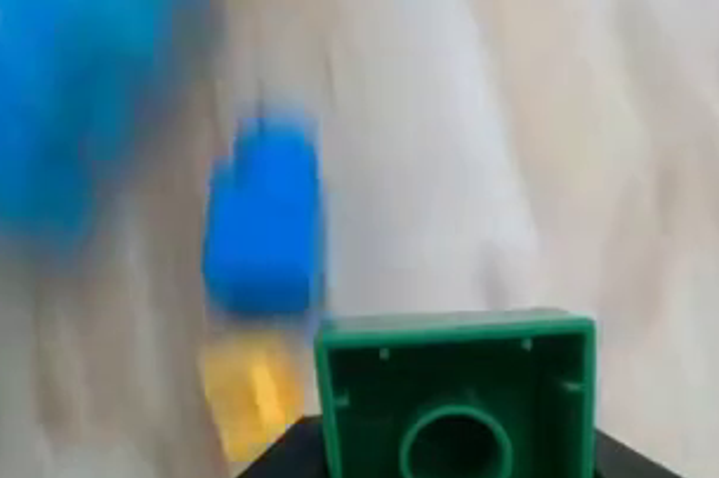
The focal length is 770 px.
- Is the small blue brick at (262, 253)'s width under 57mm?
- Yes.
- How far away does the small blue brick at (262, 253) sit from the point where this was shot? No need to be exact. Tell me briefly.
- 227mm or so.
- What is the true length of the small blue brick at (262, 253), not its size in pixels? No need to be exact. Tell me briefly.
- Around 64mm, longest side.
